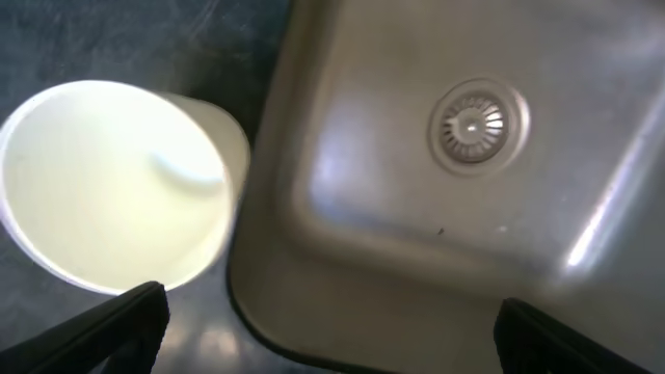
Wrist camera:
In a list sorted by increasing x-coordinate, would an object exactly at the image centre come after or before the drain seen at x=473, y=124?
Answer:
Before.
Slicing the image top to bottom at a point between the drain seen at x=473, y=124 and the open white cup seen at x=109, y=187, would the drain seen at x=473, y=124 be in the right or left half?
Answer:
Right.
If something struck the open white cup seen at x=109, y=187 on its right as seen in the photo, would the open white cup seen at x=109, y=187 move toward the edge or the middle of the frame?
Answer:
The edge.
